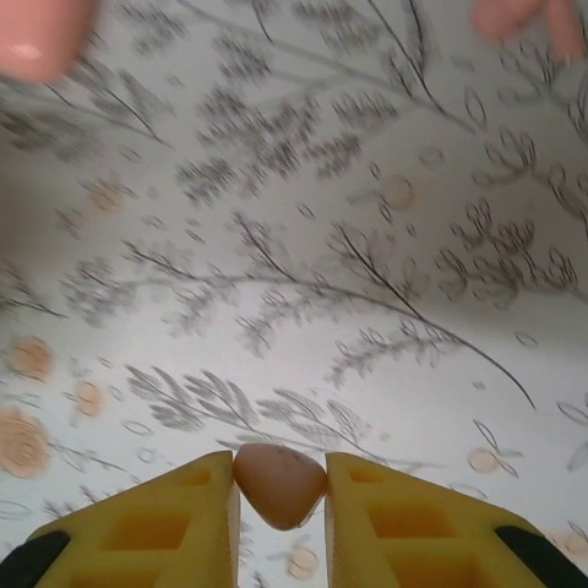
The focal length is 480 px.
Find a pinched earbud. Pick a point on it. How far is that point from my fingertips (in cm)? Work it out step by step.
Where the fingertips would meet: pixel (280, 475), depth ≈ 9.3 cm
Pinched earbud: pixel (278, 477), depth ≈ 8.3 cm
Forward = object depth − fingertip depth = 8.3 − 9.3 = -1.0 cm
Right of the fingertips ≈ 0.0 cm
Down from the fingertips ≈ -0.4 cm
Straight-line distance = √(forward² + right² + down²) = √((-1.0)² + 0.0² + (-0.4)²) = 1.1 cm
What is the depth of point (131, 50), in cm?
15.1
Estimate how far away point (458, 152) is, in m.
0.137
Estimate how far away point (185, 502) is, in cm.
7.1
